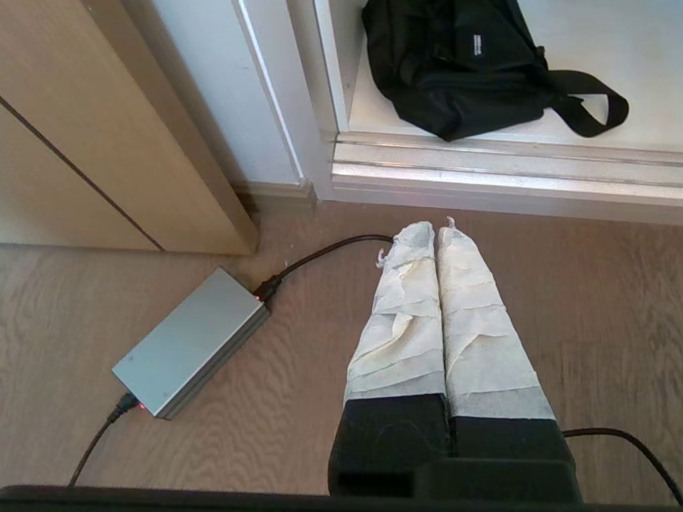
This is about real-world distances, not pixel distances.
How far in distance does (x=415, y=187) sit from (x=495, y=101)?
0.187 metres

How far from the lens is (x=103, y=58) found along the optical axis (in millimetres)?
421

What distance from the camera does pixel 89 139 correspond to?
53.5cm

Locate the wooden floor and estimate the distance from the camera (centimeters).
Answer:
(641,341), 67.7 centimeters

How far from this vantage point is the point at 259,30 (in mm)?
520

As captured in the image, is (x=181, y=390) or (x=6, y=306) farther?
(x=6, y=306)

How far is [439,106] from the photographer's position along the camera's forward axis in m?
0.718

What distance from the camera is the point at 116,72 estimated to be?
43.5cm

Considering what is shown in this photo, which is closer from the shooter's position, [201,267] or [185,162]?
[185,162]

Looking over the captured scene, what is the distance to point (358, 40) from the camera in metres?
0.826

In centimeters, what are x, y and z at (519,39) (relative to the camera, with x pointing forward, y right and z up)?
(78.4, 31.1, 37.9)

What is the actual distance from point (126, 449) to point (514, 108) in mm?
795

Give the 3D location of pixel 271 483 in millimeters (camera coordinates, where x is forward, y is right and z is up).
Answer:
(661, -98, -324)

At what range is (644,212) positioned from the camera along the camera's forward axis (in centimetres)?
73.7

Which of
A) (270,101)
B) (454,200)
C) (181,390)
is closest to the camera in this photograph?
(270,101)

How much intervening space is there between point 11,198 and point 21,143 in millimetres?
169

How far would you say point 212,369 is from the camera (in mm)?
719

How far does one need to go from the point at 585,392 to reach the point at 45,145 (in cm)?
77.8
